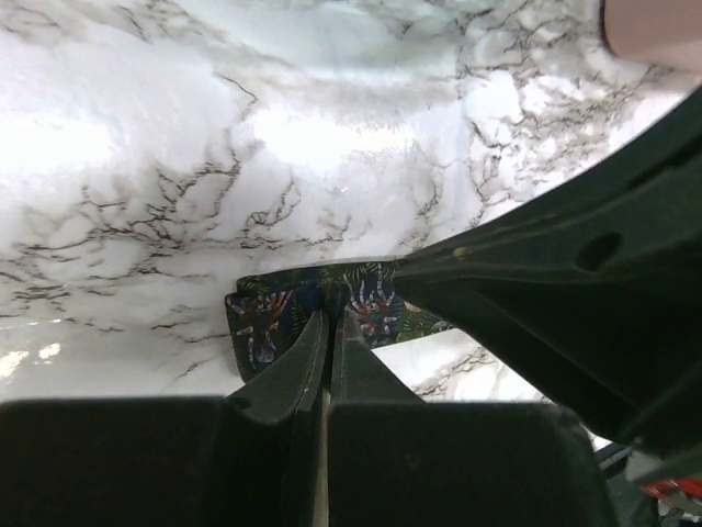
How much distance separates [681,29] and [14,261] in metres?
0.337

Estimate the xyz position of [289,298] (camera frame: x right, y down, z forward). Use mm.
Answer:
(-25, 12, 169)

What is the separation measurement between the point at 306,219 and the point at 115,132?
0.078 m

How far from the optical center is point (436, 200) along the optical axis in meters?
0.223

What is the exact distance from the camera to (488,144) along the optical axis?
236 millimetres

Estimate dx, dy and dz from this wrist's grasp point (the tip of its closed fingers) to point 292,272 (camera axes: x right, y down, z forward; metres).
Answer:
(-0.020, -0.017, 0.035)

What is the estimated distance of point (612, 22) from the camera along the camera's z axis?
0.263 metres

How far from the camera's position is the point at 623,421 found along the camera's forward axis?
0.109m

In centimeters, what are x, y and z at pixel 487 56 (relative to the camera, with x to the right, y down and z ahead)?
(7.1, -11.3, 22.6)

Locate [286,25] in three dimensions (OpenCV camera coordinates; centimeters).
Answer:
(-2.7, -9.8, 17.2)

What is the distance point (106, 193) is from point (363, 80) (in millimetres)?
116

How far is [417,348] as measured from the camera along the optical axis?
231 mm

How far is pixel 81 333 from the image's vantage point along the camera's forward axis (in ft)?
0.498

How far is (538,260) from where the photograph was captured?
0.095 m

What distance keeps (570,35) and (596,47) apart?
2.6cm

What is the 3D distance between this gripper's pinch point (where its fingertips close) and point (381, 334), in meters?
0.058

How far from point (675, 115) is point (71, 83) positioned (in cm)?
16.9

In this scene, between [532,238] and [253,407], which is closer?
[253,407]

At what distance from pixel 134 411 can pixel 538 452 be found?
3.0 cm

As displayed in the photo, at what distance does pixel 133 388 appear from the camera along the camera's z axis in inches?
6.42

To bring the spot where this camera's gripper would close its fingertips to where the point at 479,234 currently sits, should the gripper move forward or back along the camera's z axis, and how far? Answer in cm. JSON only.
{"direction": "back", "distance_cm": 3.0}

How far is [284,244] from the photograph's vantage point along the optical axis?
0.607 feet

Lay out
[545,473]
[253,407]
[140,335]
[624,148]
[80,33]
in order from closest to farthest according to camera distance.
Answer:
[545,473], [253,407], [624,148], [80,33], [140,335]

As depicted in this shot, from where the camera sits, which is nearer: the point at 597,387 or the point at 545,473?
the point at 545,473

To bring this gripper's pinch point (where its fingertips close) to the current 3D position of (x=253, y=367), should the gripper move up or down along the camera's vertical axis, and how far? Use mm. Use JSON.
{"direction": "down", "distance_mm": 21}

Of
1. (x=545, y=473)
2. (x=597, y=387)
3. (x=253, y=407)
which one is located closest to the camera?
(x=545, y=473)

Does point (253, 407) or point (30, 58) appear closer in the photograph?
point (253, 407)
